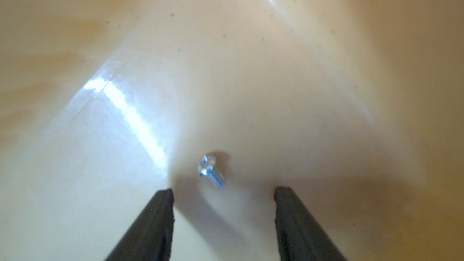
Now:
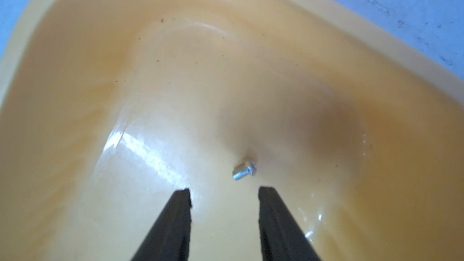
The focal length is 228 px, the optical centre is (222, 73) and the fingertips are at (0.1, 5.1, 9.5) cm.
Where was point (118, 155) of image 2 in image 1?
[83, 119]
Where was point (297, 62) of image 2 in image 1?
[356, 84]
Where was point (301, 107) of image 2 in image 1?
[339, 142]
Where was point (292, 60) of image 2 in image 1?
[352, 78]
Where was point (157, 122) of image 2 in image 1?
[148, 95]
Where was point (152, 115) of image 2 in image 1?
[143, 83]
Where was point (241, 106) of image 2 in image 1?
[264, 114]
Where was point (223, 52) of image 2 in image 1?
[264, 35]
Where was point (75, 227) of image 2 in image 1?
[4, 188]
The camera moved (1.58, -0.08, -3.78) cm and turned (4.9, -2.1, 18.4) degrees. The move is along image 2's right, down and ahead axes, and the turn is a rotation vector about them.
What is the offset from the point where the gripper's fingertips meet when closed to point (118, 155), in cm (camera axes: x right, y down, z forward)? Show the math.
Match in image 1: (83, 119)
Lens distortion: small, but non-square pixels can throw off triangulation
Estimated depth ~ 13.8 cm
Right of the camera ~ -6.3 cm
Down from the camera ~ 4.7 cm
From the fingertips = (right, down, depth) - fingertips = (-6.3, 4.7, 13.8) - (0.1, 5.1, 9.5) = (-6.4, -0.4, 4.3) cm
If I closed now, would that point be between the fingertips? no
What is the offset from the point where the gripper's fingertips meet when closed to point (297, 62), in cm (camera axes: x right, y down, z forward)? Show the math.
Match in image 1: (356, 84)
Lens distortion: small
Without the rotation = (356, 84) rotated by (-4.9, 2.1, -18.4) degrees = (367, 58)
Disparity in x = 367 - 297 = 70 px
Pixels from centre = 367 - 222 = 145 px
Depth = (focal length * move right - pixels from centre * move ahead) / disparity = (228 * 1.58 - 145 * (-3.78)) / 70 = (360.24 - (-548.1)) / 70 = 908.34 / 70 = 13.0 cm
Right of the camera = (x - centre x) * depth / focal length = (297 - 222) * 13.0 / 228 = 4.3 cm
Down from the camera = (y - centre y) * depth / focal length = (62 - 73) * 13.0 / 228 = -0.6 cm
From the fingertips = (right, down, depth) - fingertips = (4.3, -0.6, 13.0) - (0.1, 5.1, 9.5) = (4.2, -5.7, 3.5) cm
If I closed now, would that point be between the fingertips? no
